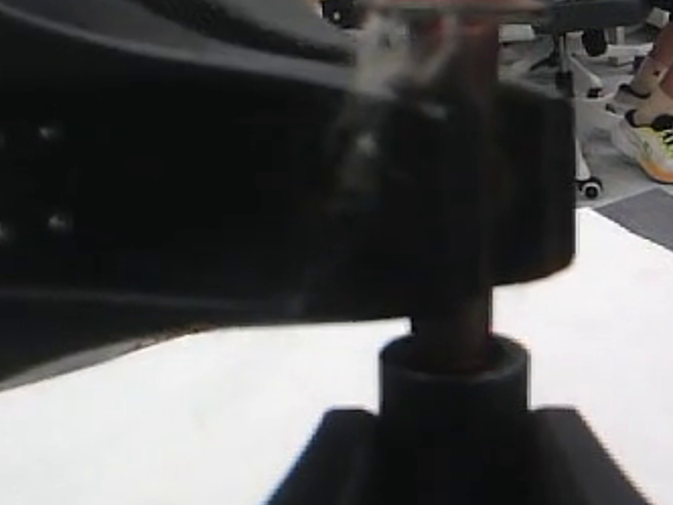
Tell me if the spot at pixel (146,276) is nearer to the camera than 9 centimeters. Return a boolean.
False

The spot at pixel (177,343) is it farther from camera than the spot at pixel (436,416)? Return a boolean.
True

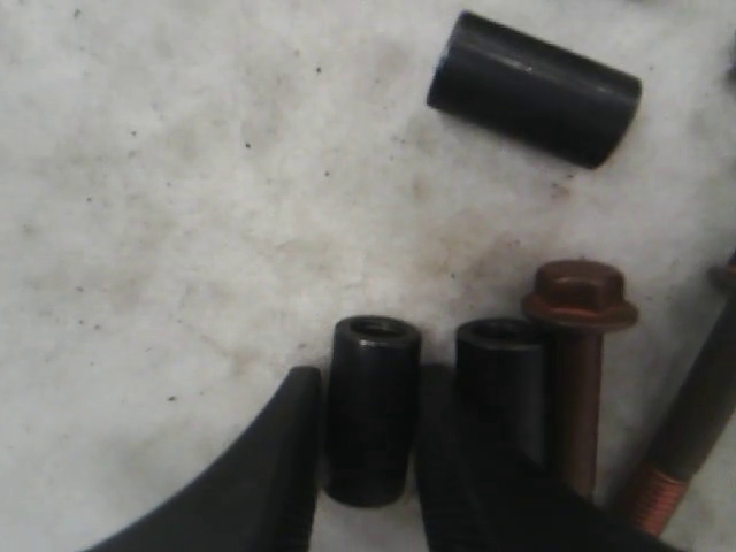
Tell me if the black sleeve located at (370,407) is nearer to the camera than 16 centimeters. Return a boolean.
True

